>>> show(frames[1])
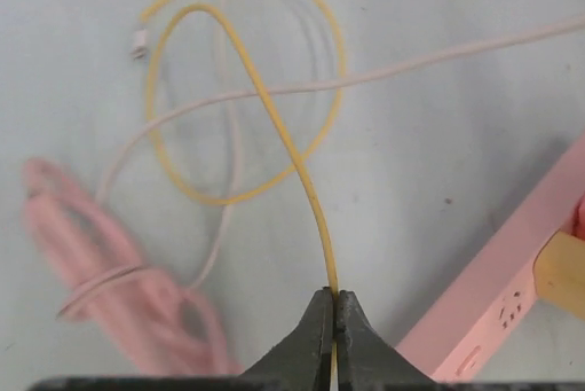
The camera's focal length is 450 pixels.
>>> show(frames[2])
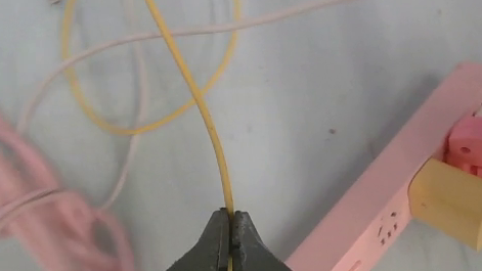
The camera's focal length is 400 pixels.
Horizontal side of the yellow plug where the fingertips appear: left
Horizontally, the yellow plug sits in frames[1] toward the right.
